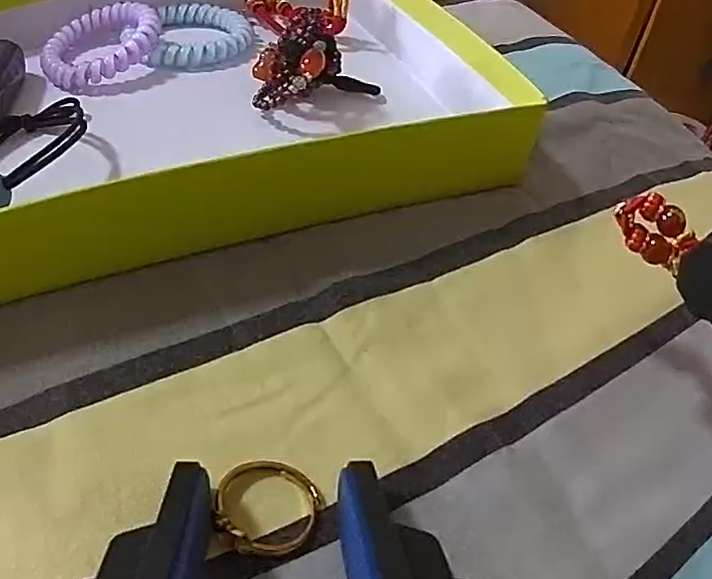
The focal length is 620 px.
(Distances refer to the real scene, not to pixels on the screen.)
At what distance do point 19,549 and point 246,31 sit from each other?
8.15 inches

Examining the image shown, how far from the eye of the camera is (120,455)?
0.124 metres

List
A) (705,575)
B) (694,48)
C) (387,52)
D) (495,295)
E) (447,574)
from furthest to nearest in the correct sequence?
1. (694,48)
2. (387,52)
3. (495,295)
4. (705,575)
5. (447,574)

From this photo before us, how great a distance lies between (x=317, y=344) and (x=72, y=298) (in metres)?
0.065

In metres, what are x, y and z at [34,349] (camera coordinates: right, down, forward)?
(-0.078, 0.014, 0.135)

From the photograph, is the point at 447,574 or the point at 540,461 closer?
the point at 447,574

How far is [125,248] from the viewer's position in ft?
0.483

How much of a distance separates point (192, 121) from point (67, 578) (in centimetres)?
15.0

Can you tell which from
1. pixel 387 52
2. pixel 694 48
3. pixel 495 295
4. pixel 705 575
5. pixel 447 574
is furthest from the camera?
pixel 694 48

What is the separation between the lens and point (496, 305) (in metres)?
0.170

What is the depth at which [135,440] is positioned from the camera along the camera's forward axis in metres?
0.127

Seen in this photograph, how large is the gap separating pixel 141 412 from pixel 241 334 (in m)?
0.032

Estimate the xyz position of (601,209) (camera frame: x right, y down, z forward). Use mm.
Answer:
(88, -29, 206)

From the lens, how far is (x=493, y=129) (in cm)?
17.7

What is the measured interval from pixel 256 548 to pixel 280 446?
25mm

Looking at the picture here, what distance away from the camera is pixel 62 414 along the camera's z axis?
0.127 metres

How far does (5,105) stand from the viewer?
0.606ft

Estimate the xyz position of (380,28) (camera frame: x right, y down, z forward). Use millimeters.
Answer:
(13, -116, 256)

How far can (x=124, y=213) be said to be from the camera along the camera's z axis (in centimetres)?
13.8

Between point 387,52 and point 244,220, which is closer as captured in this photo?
point 244,220

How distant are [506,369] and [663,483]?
2.07 inches

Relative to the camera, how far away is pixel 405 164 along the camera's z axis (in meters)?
0.171
